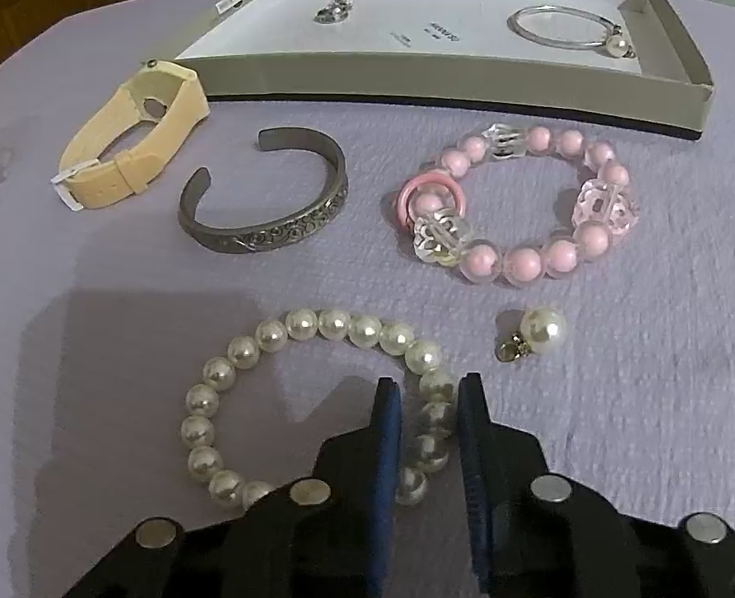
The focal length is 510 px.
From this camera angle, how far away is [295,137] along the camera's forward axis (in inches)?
8.22

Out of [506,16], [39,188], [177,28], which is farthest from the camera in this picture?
[177,28]

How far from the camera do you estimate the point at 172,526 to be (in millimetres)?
68

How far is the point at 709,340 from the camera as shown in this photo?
4.97 inches

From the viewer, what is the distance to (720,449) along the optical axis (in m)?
0.106

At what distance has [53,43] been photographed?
436mm

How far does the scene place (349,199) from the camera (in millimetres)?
186

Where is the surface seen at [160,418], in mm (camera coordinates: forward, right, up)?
(138, -61, -35)

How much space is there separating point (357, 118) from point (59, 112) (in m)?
0.233

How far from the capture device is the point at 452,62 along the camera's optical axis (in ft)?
0.645

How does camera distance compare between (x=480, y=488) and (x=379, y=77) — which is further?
(x=379, y=77)

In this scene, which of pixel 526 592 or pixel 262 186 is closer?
pixel 526 592

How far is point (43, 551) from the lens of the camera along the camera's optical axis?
0.370ft

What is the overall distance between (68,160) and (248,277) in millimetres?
123

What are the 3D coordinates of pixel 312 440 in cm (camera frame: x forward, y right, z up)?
(12.8, -1.5, -3.6)

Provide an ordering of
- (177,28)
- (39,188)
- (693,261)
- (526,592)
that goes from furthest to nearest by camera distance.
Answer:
(177,28) > (39,188) > (693,261) > (526,592)

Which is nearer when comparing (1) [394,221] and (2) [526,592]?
(2) [526,592]

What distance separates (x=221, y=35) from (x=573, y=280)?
0.285 metres

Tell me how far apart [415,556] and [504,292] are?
0.081 metres

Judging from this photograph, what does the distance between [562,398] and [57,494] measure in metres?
0.149

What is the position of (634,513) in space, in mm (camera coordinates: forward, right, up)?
(102, 62, -53)

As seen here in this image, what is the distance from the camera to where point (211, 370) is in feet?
0.458
